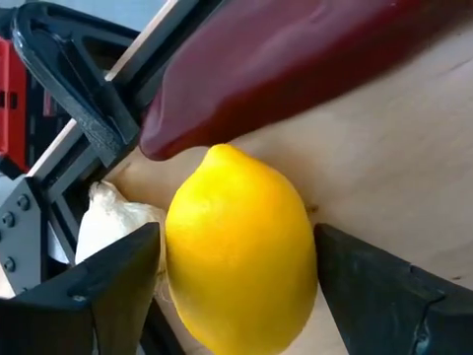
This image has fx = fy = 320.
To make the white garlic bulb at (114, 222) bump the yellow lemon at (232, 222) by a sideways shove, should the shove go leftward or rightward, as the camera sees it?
rightward

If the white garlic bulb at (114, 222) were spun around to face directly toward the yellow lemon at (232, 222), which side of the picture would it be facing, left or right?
right

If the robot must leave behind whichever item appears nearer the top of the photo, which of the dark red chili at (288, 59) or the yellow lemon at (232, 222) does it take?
the yellow lemon

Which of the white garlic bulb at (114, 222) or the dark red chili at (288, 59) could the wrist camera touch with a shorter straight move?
the dark red chili

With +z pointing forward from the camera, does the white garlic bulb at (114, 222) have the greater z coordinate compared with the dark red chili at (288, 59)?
yes

